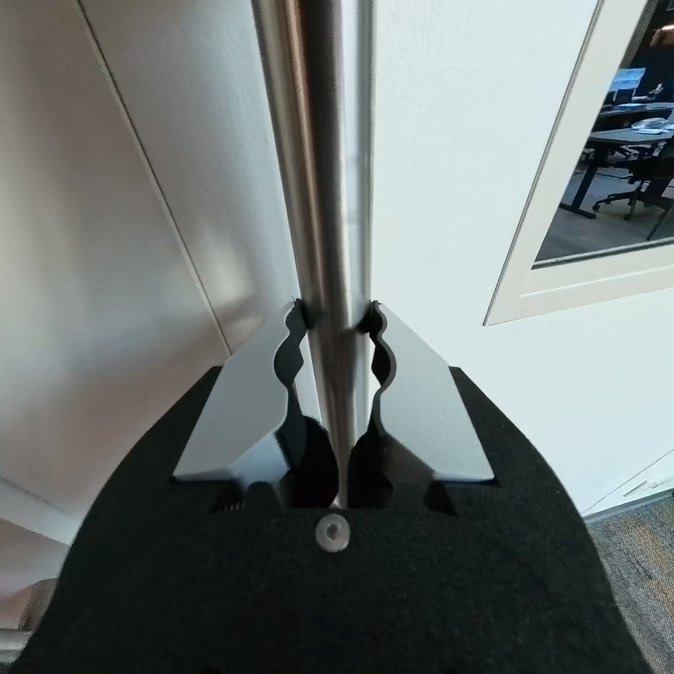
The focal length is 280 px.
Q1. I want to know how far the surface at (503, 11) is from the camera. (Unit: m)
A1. 0.120

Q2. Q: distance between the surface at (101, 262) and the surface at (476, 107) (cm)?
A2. 20.4

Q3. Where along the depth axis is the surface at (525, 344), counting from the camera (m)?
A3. 0.273

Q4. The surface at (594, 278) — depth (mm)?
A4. 235

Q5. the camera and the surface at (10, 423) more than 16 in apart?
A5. no

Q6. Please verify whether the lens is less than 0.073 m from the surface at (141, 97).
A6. no

